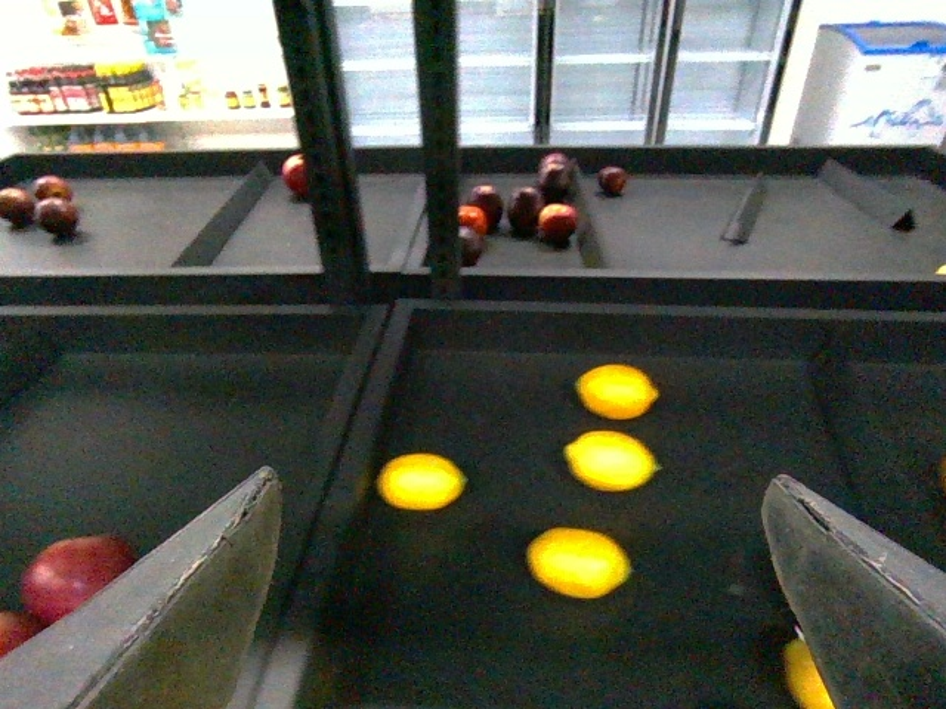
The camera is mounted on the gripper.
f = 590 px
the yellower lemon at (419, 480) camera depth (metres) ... 0.602
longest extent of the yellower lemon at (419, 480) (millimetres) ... 91
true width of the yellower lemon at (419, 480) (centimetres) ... 6.0
